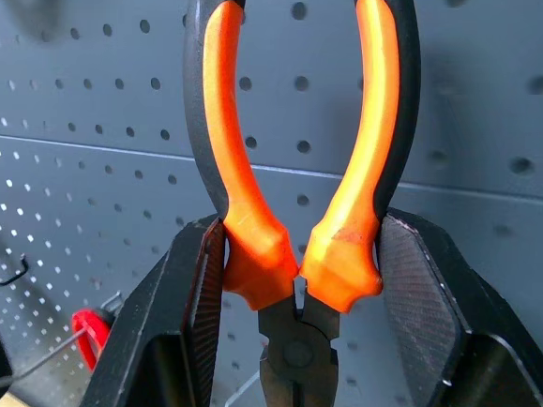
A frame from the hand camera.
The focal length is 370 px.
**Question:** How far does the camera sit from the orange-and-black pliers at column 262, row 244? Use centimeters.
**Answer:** 8.6 cm

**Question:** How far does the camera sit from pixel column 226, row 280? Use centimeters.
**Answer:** 9.0 cm

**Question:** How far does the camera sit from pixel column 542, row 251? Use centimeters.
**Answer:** 13.6 cm

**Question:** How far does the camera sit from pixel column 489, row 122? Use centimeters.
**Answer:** 12.3 cm

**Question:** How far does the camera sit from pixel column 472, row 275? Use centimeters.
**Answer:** 6.7 cm

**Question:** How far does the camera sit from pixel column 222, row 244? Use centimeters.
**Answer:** 8.7 cm

